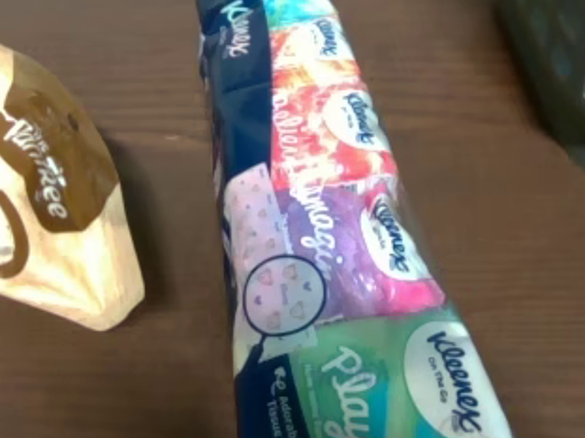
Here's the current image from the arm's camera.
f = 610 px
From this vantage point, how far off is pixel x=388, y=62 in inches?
about 14.4 inches
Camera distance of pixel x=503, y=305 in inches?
about 10.2 inches
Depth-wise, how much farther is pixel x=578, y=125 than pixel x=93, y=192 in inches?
about 1.6 inches
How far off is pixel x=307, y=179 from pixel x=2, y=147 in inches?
about 4.9 inches
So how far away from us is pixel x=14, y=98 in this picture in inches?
about 9.3 inches
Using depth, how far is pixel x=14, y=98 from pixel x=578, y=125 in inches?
about 9.9 inches
